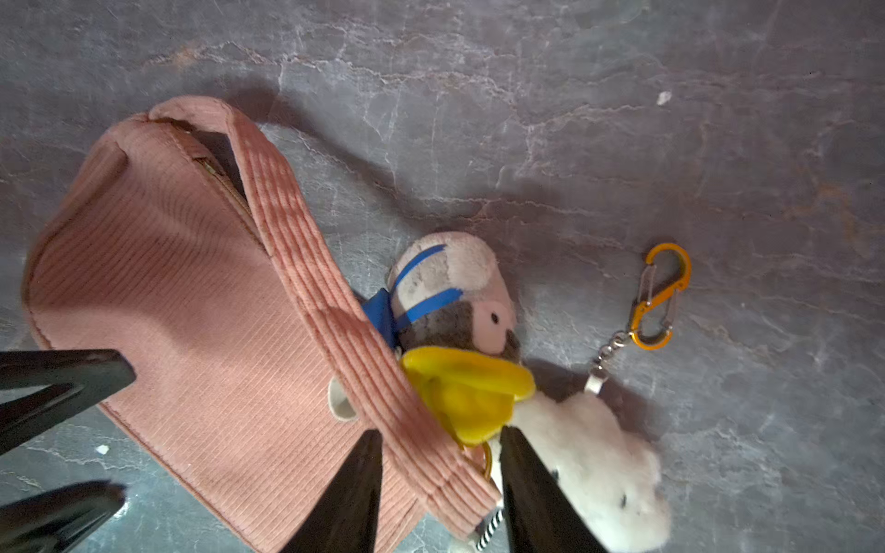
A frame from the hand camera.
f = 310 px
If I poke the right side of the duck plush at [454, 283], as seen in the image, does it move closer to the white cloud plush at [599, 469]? No
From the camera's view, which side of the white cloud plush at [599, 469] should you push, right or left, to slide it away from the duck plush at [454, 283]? Left
